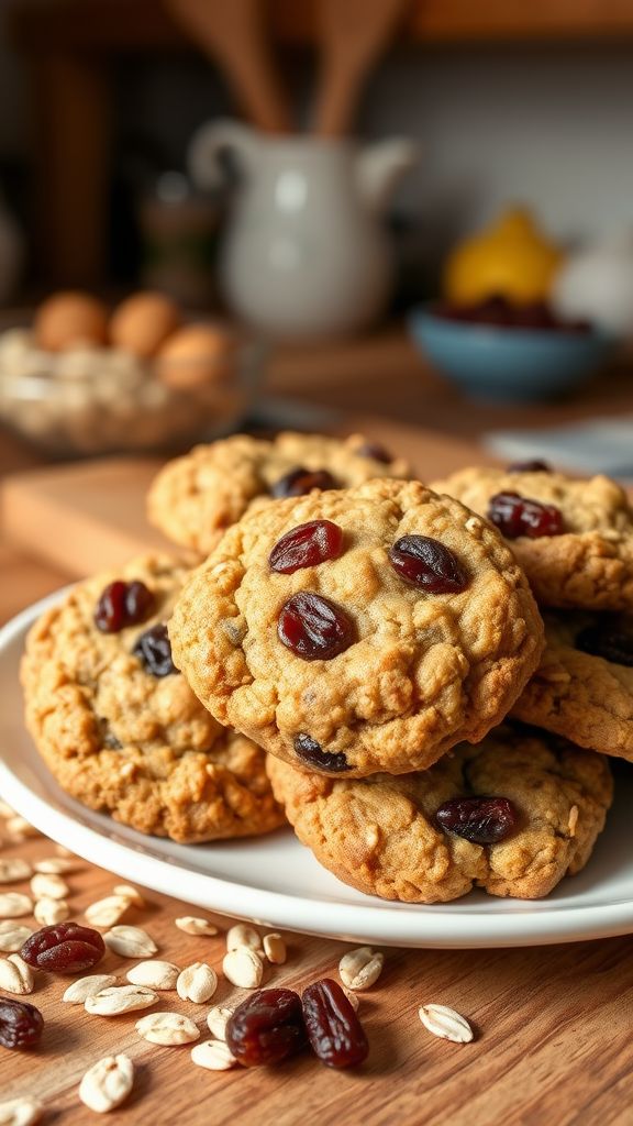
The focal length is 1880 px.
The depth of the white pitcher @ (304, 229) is 135.1cm.
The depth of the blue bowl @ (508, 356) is 115.6cm.
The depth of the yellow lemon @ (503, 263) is 135.3cm.
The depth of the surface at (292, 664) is 59.5cm.
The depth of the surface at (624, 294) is 123.0cm.
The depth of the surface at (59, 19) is 153.7cm.
